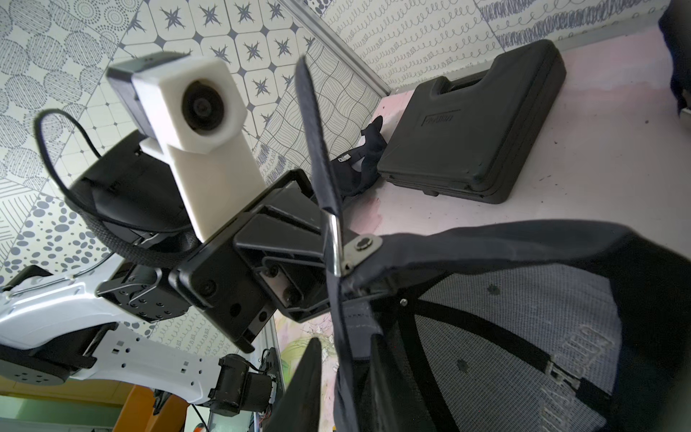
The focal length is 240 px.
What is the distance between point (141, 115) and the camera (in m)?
0.105

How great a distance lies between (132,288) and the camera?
216 millimetres

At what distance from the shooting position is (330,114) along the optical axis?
75.2 centimetres

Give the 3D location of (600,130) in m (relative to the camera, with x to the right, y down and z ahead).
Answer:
(0.274, -0.079, 0.255)

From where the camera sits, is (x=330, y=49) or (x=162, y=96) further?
(x=330, y=49)

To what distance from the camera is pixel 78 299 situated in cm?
22.9

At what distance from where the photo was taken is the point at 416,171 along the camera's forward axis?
0.375m

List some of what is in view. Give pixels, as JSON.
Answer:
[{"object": "metal buckle", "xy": [334, 243]}]

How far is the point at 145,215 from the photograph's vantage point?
0.169m

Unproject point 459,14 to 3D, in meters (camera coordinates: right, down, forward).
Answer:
(0.202, -0.316, 0.417)

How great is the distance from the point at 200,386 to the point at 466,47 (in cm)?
77.0

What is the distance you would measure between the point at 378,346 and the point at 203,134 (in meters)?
0.108

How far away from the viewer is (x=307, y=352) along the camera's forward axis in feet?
0.269

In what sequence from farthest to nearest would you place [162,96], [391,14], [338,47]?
[338,47] > [391,14] > [162,96]

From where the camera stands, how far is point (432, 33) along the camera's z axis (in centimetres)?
48.7

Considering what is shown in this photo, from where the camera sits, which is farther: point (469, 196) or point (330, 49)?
point (330, 49)

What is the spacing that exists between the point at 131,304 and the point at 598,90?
53.1 centimetres

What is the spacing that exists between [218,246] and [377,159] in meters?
0.461
